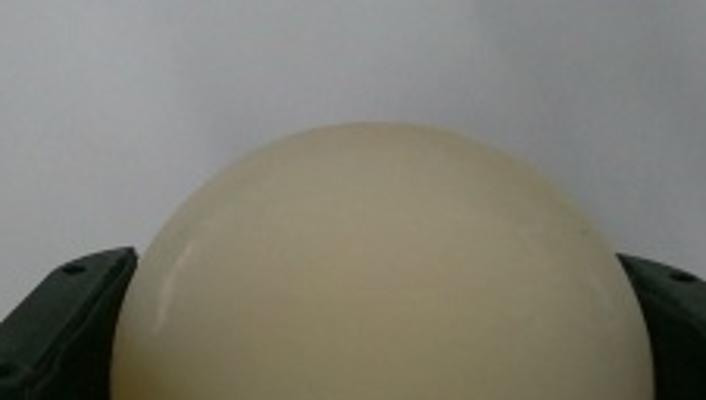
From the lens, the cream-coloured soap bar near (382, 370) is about 7.4cm away.
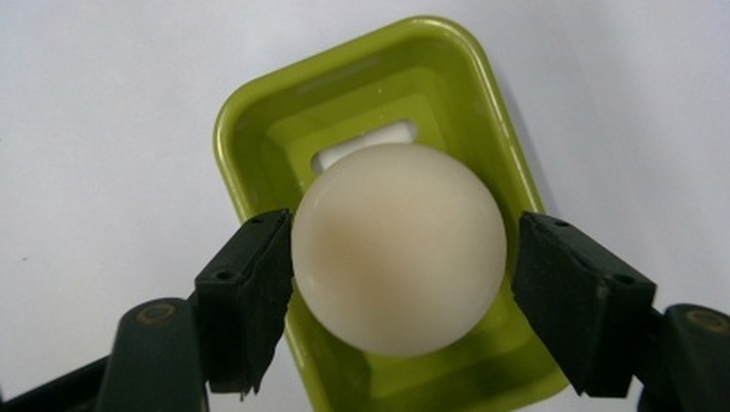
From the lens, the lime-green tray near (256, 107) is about 13.1cm away.
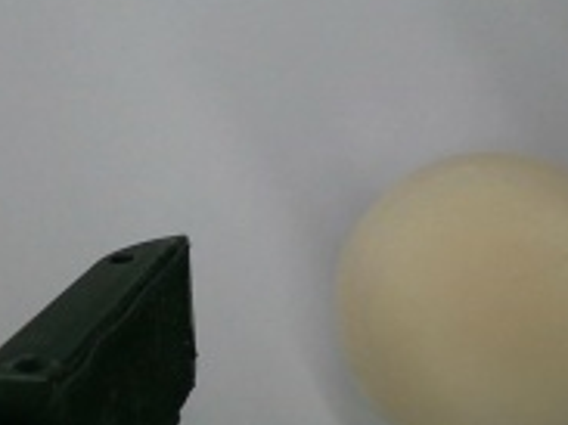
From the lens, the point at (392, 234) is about 15.7cm away.
